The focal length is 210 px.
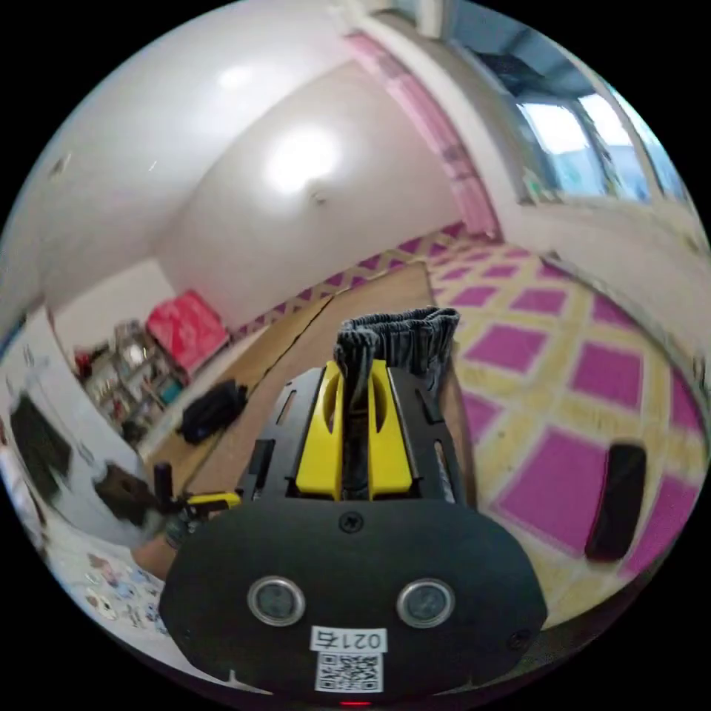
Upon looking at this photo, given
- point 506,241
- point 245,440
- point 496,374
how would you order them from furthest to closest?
point 506,241 → point 245,440 → point 496,374

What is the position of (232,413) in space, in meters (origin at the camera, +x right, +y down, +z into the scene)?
(-0.505, 0.212, 0.748)

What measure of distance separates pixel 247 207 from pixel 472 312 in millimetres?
2155

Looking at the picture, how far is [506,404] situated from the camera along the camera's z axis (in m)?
0.311

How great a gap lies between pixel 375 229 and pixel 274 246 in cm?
98.0

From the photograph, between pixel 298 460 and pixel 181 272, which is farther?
pixel 181 272

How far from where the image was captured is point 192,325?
7.060ft

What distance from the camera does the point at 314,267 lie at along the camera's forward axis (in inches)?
71.07

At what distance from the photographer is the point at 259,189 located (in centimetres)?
140.9

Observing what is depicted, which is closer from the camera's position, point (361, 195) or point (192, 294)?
point (361, 195)

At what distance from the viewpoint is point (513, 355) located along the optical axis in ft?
1.256

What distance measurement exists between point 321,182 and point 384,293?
1167mm

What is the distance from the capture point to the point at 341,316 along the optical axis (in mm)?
1206

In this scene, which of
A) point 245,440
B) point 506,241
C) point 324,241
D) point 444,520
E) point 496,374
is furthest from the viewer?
point 324,241

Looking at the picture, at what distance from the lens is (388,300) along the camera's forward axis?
3.411 ft

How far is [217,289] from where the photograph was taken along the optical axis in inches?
85.81

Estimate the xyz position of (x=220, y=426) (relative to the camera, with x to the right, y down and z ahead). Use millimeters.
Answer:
(-561, 268, 732)

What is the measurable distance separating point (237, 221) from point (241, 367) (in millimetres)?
1538

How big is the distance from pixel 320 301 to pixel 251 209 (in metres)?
1.171

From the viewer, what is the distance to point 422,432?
7.5 centimetres

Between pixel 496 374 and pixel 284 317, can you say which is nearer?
pixel 496 374

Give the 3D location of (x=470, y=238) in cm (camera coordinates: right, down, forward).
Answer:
(90.4, -97.0, 133.1)

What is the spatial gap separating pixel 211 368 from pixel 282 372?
1722mm
